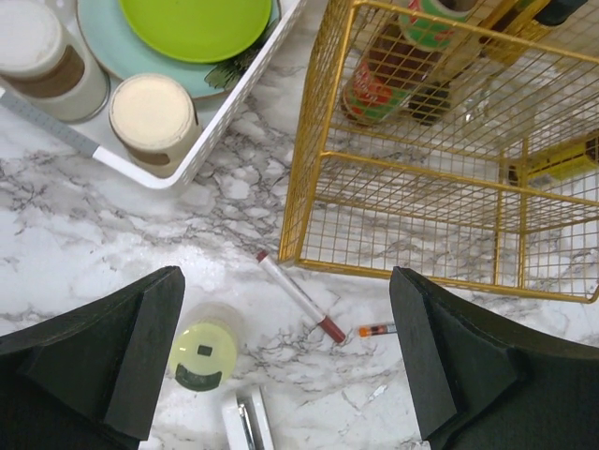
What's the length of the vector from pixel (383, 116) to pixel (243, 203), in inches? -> About 6.5 in.
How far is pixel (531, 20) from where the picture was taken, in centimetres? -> About 23.8 cm from the camera.
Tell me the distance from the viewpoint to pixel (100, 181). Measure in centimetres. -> Roughly 36.1 cm from the viewpoint.
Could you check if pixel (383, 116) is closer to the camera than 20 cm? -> No
